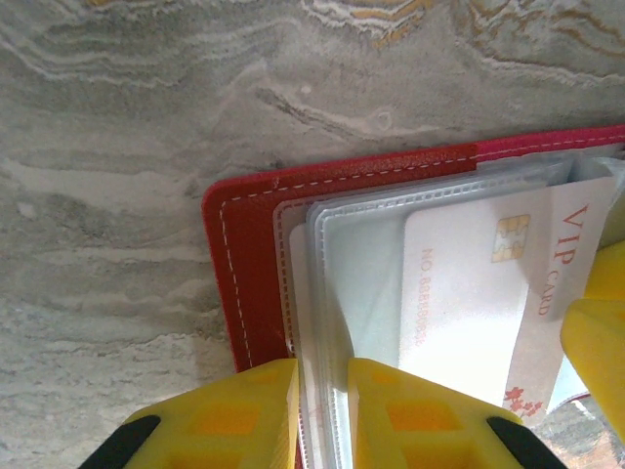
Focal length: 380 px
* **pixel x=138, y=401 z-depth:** 9.0 cm
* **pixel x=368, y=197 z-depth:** 7.8 cm
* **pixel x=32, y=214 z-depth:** 6.6 cm
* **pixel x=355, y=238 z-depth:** 7.9 cm
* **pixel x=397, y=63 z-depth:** 7.3 cm
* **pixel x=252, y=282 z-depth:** 8.1 cm
